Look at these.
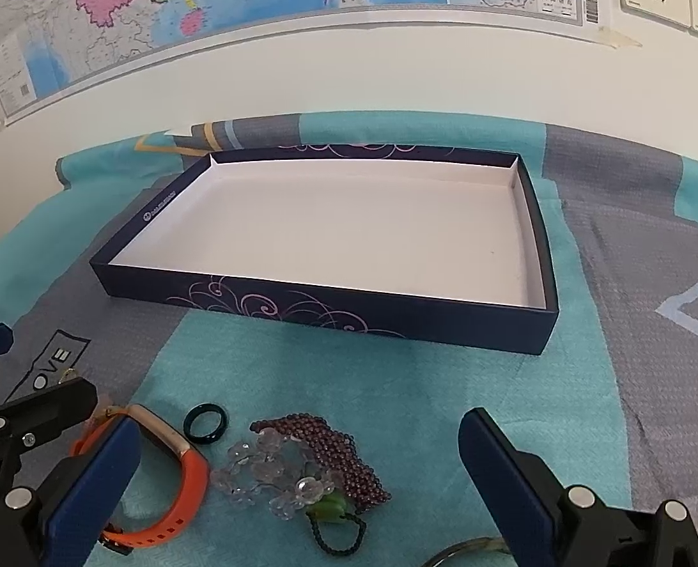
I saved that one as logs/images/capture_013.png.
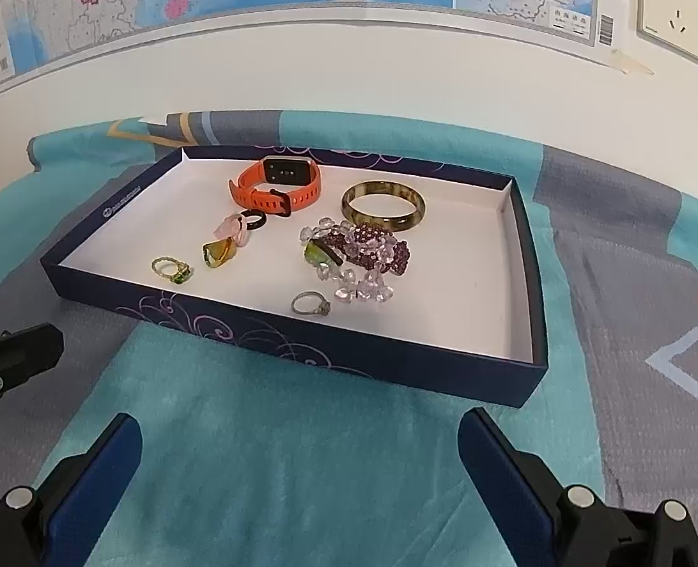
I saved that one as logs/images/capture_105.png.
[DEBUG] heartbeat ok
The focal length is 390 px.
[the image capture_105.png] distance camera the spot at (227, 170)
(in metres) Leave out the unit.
0.332
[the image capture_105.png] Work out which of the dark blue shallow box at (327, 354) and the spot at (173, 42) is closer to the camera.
dark blue shallow box at (327, 354)
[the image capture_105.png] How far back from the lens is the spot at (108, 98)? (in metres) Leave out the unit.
0.398
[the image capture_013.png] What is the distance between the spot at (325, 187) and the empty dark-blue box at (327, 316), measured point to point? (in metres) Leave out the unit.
0.164
